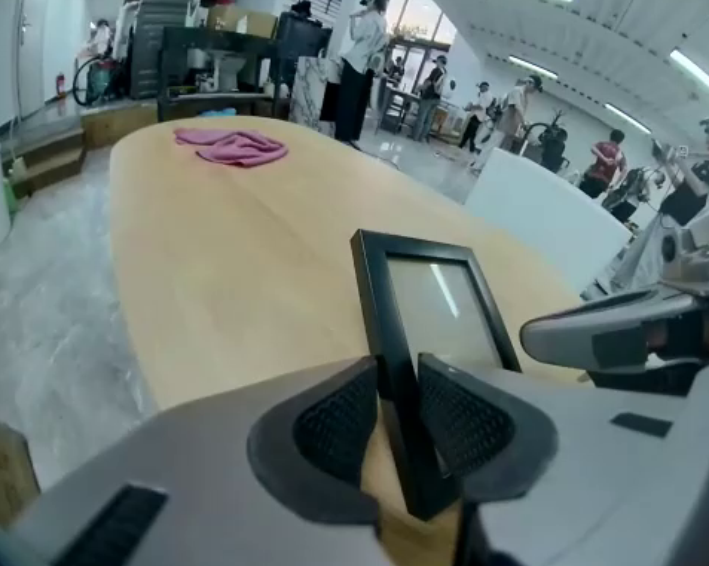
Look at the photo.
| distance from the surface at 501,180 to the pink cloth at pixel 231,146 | 0.96 m |
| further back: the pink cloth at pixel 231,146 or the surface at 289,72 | The surface at 289,72 |
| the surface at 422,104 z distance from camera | 3.07 m |
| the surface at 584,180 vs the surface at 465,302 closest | The surface at 465,302 |
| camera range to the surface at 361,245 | 0.12 m |
